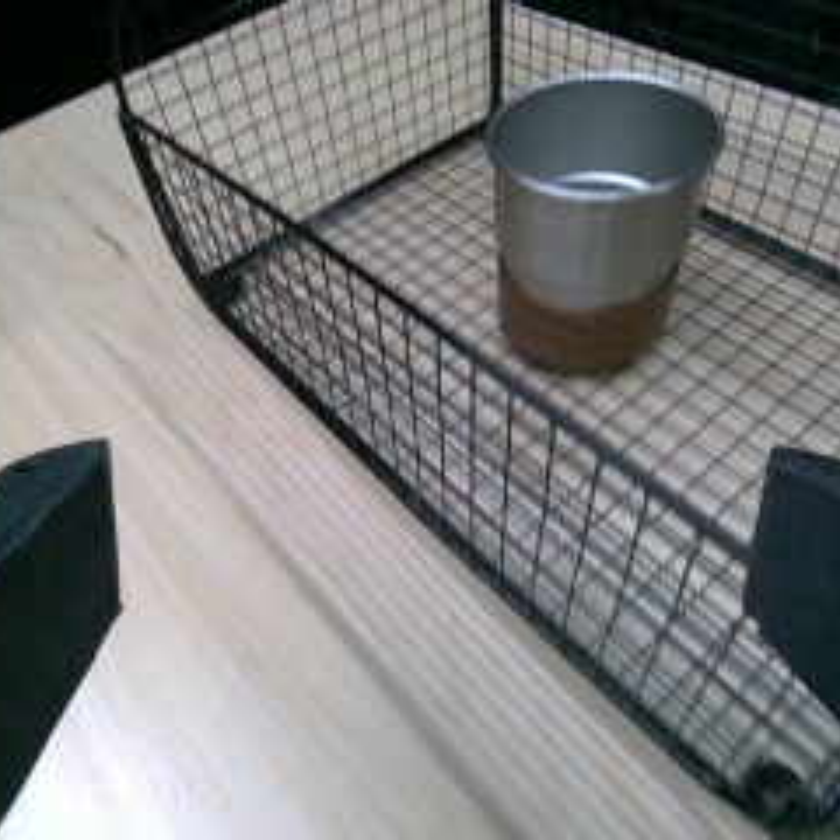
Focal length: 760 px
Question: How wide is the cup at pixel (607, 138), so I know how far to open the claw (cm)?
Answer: 6.6 cm or so.

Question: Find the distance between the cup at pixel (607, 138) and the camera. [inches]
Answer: I'd say 11.8 in.

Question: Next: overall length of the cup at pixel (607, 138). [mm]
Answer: Around 111 mm long.

